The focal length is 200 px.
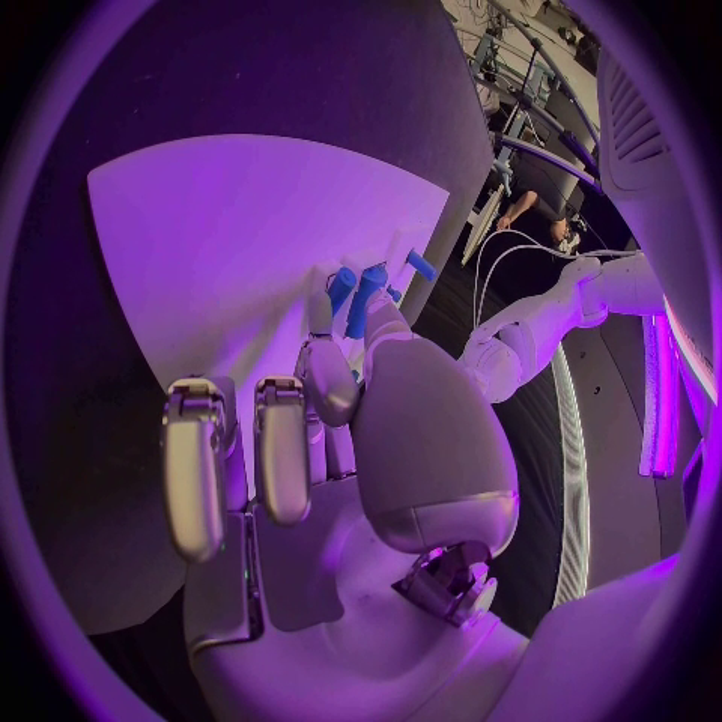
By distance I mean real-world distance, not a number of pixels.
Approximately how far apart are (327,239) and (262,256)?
51 mm

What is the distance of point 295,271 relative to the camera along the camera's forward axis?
0.123m

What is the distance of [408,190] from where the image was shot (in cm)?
17.7

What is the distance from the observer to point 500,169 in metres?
0.792

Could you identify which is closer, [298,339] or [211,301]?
[211,301]

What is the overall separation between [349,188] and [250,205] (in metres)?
0.073

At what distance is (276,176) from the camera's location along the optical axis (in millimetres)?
77

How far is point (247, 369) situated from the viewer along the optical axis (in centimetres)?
13.2

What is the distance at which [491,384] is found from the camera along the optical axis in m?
0.273

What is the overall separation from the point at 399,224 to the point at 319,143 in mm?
139

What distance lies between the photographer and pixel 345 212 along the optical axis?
0.130 metres

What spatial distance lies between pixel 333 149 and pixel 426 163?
145 millimetres

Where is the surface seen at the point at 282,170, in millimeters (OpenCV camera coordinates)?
(-36, -74, 78)

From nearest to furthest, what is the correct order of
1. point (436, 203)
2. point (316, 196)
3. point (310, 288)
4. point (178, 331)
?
1. point (178, 331)
2. point (316, 196)
3. point (310, 288)
4. point (436, 203)

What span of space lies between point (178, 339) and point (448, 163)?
332 millimetres

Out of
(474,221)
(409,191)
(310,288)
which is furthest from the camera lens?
(474,221)

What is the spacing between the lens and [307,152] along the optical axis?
8.2 centimetres

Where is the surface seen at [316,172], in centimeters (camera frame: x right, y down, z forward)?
(-2.2, -8.4, 9.3)

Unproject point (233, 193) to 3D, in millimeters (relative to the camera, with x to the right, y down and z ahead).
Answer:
(-52, -57, 66)

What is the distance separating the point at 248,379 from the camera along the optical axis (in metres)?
0.139

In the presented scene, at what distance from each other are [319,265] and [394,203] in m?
0.099

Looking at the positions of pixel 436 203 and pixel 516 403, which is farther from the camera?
pixel 516 403

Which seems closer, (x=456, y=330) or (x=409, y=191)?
(x=409, y=191)
